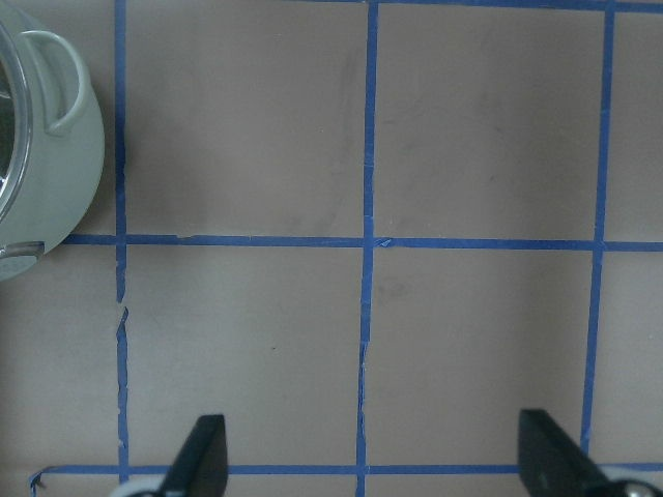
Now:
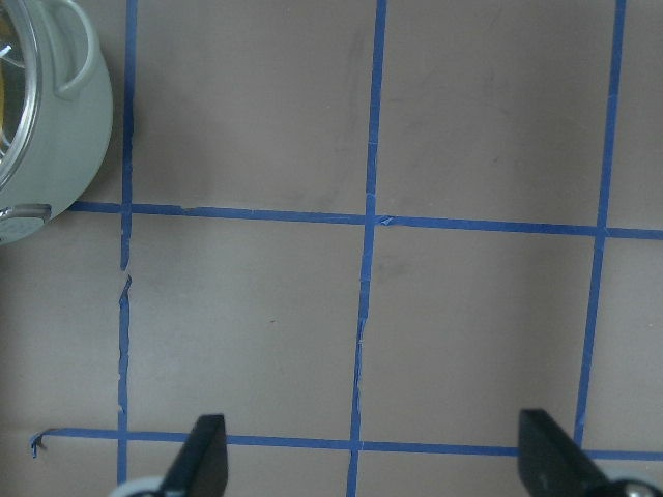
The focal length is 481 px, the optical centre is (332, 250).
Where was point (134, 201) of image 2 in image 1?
[128, 232]
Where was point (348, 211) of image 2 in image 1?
[346, 234]
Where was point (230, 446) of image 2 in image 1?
[234, 477]
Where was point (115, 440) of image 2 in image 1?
[116, 475]
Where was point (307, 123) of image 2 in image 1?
[301, 148]
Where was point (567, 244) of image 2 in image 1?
[565, 260]
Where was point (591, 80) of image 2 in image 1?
[583, 96]
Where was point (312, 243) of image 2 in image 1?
[311, 268]
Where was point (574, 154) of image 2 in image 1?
[569, 170]
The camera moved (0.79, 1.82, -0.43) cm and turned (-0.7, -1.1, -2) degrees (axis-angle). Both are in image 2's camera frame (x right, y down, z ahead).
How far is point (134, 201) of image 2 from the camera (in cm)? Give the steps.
Same point in image 1: (128, 232)
Lens distortion: small
With the camera's turn undone = (128, 232) rotated by (0.7, 1.1, 2) degrees = (140, 219)
Shift in y = 219 − 201 = 18 px
Pixels from centre = 219 − 250 = -31 px
Depth = (focal length × move down − pixels from centre × move ahead) ÷ shift = (481 × 1.82 − (-31) × (-0.43)) ÷ 18 = (875.42 − 13.33) ÷ 18 = 862.09 ÷ 18 = 47.9 cm
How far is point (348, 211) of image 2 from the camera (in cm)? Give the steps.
Same point in image 1: (346, 234)
Lens distortion: small
With the camera's turn undone = (346, 234) rotated by (0.7, 1.1, 2) degrees = (356, 229)
Shift in y = 229 − 211 = 18 px
Pixels from centre = 229 − 250 = -21 px
Depth = (focal length × move down − pixels from centre × move ahead) ÷ shift = (481 × 1.82 − (-21) × (-0.43)) ÷ 18 = (875.42 − 9.03) ÷ 18 = 866.39 ÷ 18 = 48.1 cm
